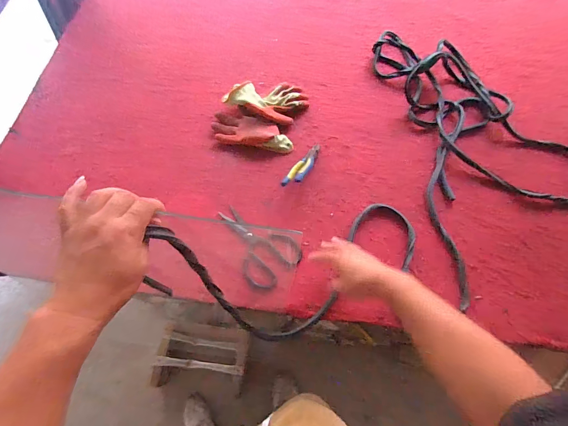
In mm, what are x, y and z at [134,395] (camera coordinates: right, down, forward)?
(-649, 791, 1367)

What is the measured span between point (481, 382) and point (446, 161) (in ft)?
2.02

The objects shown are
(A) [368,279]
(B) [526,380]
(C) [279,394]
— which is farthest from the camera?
(C) [279,394]

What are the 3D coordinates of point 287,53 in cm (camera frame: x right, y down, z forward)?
(1.0, -51.7, 102.0)

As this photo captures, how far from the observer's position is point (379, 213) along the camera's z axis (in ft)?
2.54

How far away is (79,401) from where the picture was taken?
126.4cm

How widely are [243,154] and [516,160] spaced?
749mm

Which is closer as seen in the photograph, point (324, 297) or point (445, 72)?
point (324, 297)

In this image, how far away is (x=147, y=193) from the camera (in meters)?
0.78

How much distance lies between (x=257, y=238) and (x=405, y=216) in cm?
36.0

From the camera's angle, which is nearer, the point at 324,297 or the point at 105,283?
the point at 105,283

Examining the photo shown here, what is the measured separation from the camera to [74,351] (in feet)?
1.04

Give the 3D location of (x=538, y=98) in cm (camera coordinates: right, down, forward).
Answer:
(77.5, -35.0, 96.1)

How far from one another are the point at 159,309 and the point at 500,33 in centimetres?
169.0

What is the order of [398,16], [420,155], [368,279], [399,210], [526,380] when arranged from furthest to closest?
[398,16] → [420,155] → [399,210] → [368,279] → [526,380]

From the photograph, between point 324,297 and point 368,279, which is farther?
point 324,297

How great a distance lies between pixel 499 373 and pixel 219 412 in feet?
4.05

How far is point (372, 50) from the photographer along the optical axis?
100.9cm

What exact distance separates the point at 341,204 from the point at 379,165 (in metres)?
0.16

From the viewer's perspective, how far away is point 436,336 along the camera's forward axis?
16.84 inches

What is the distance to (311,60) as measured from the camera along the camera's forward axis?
39.61 inches

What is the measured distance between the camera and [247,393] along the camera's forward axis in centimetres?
133.3

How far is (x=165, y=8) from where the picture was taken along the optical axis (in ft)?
3.54
